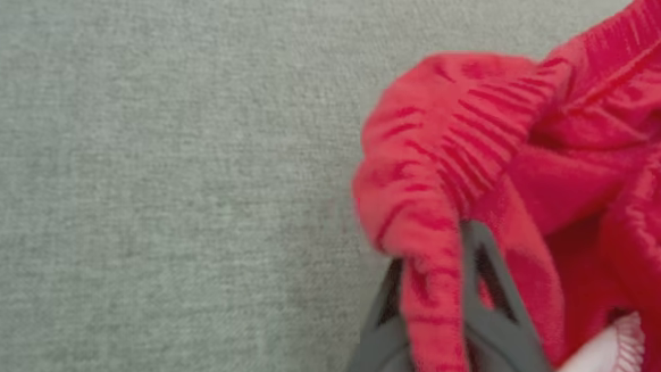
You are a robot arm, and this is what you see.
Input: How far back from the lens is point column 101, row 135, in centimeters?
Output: Point column 101, row 135 sits about 14.0 cm away.
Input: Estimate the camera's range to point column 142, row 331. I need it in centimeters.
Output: I'd estimate 11.5 cm.
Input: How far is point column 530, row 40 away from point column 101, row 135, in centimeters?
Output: About 14.0 cm.
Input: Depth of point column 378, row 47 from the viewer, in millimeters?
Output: I'd estimate 175 mm.
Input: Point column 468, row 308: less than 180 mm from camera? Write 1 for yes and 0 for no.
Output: 1
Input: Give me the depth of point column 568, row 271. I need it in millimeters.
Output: 116 mm.
